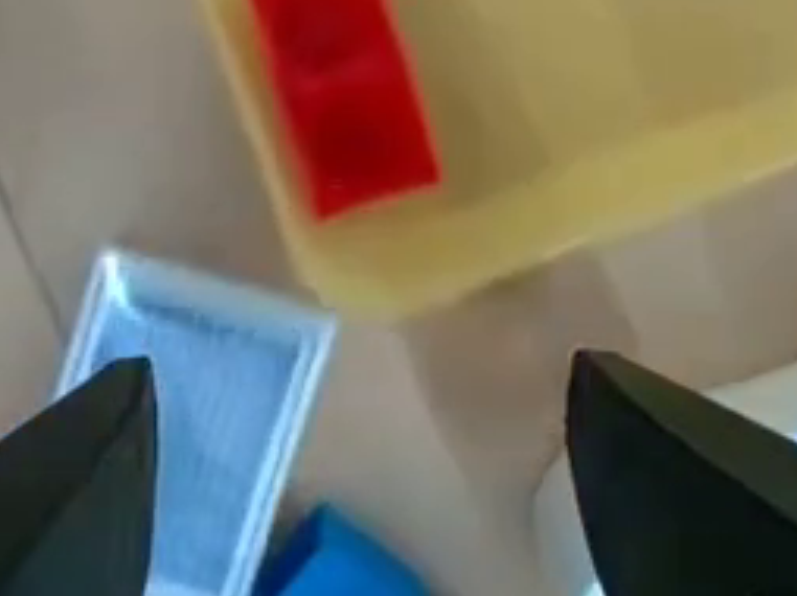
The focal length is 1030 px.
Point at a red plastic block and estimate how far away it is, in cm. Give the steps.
Pixel: (340, 76)
Opposite edges: (275, 92), (404, 52)
Size in the image = √((404 − 275)² + (92 − 52)²) = 135 px
Physical size ≈ 3.1 cm
Distance = focal length × physical size ÷ size in the image = 1030 × 3.1 ÷ 135 = 23.7 cm
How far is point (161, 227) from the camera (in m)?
0.283
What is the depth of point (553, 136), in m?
0.277
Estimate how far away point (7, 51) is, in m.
0.280
